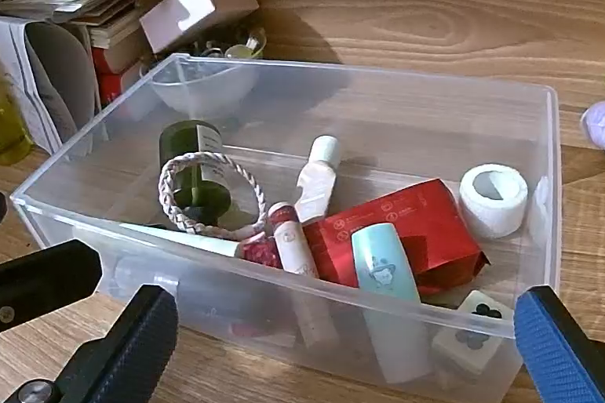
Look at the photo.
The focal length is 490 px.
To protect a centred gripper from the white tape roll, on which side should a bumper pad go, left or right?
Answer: right
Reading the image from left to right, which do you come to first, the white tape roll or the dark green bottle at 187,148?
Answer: the dark green bottle
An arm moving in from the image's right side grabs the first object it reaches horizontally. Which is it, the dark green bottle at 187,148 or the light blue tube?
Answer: the light blue tube
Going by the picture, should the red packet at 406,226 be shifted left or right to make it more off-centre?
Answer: right
